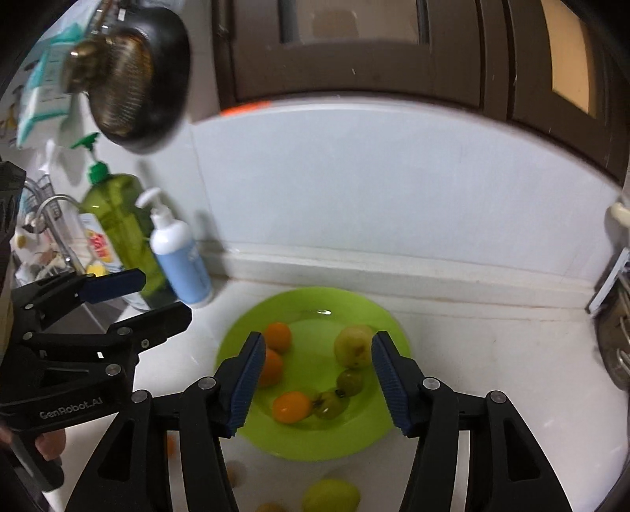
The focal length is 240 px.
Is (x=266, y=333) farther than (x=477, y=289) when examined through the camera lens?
No

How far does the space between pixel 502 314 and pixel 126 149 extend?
654mm

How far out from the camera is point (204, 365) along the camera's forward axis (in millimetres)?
265

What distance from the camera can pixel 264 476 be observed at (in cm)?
16.7

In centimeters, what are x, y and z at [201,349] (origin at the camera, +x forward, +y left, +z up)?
(28.3, 15.5, -10.5)

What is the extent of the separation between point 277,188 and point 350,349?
20.5cm

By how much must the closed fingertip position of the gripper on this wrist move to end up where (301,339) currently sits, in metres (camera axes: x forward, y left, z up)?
(0.159, 0.021, -0.048)

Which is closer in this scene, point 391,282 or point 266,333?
point 266,333

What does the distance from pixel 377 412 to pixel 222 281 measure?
0.307m

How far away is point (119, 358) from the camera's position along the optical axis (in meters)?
0.072

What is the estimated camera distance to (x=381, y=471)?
16.7 centimetres

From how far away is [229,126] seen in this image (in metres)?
0.236

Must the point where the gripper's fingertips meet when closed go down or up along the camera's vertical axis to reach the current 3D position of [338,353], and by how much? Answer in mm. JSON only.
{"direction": "down", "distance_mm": 49}

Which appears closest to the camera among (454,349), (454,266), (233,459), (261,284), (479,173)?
(233,459)

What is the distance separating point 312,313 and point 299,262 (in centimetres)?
7.5

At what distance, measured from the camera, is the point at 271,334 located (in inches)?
10.46

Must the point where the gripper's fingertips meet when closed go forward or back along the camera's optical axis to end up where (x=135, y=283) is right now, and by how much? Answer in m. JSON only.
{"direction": "forward", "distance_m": 0.020}

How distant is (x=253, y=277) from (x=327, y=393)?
0.740ft

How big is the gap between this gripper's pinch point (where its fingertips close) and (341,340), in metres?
0.120

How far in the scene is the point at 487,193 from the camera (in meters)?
0.224

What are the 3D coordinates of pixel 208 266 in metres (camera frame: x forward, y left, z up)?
(0.384, 0.187, 0.007)

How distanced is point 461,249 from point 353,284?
16.0cm

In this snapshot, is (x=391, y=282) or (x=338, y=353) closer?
(x=338, y=353)

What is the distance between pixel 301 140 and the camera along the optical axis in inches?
9.35

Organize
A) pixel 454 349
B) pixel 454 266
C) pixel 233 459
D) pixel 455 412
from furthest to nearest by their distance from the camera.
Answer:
pixel 454 266
pixel 454 349
pixel 233 459
pixel 455 412

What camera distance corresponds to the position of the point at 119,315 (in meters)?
0.346

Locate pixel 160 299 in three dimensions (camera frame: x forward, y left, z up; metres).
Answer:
(0.318, 0.245, -0.044)
